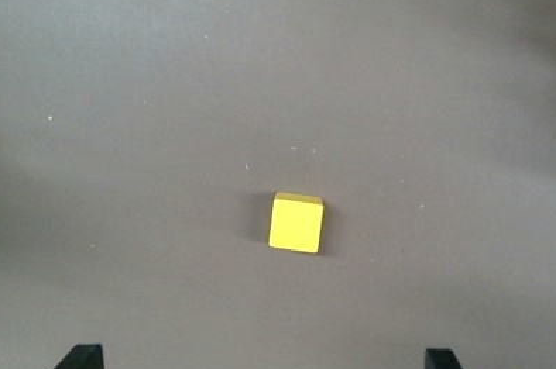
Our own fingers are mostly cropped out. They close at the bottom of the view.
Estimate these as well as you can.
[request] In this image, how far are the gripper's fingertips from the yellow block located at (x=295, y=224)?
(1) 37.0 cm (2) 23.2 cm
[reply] (1) 37.0 cm
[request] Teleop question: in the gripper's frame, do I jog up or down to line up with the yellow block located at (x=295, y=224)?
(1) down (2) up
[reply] (1) down
